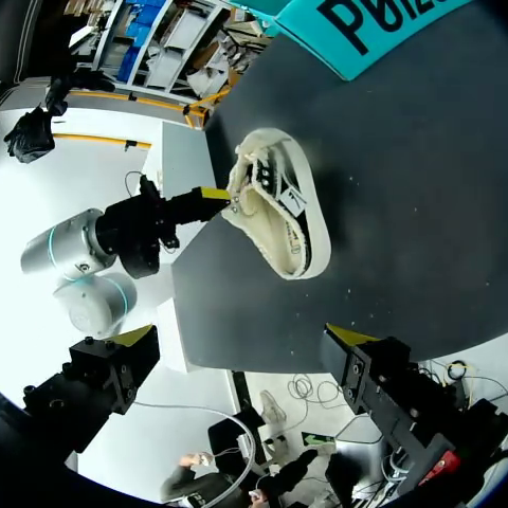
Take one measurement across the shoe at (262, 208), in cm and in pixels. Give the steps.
Actual span: about 13.1 cm
Opposite edges: (225, 219), (316, 194)
Span in the image = sqrt((316 - 225)^2 + (219 - 194)^2) = 94 px
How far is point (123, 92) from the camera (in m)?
1.588
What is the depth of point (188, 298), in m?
0.671
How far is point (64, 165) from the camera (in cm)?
132.7
